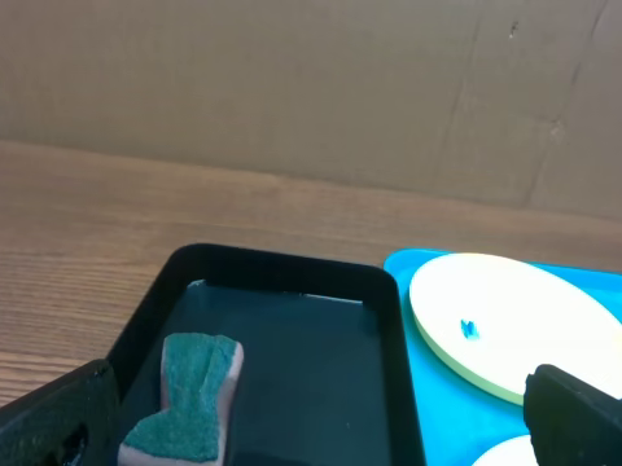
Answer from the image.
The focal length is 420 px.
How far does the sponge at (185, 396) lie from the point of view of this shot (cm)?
25

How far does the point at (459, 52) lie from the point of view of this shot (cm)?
52

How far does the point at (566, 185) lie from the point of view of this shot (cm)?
60

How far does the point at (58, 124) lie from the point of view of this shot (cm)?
61

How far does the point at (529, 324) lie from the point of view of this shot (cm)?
37

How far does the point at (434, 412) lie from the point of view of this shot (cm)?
29

